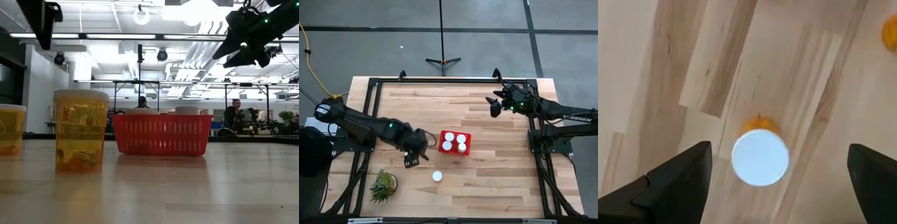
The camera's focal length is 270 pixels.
Please give distance of pixel [737, 121] from the white cap seen at [759, 158]. 2.7 inches
Which is at less depth: the white cap seen at [759, 158] or pixel [855, 23]? The white cap seen at [759, 158]
Verify: pixel [679, 172] has smaller depth from the camera than pixel [737, 121]. Yep
Can you tell how far pixel [849, 93] is from the camera? 10.4 inches
what is distance of pixel [824, 93] to the camera 10.4 inches
Checking: how far is pixel [647, 23] from my camera right now? 10.2 inches
